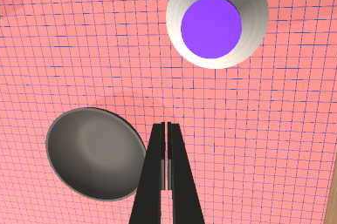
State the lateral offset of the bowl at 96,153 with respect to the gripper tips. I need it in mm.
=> left by 88
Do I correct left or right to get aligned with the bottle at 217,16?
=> right
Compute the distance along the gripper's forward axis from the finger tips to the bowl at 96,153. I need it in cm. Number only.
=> 20.4
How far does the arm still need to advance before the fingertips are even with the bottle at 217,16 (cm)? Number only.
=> 5.4
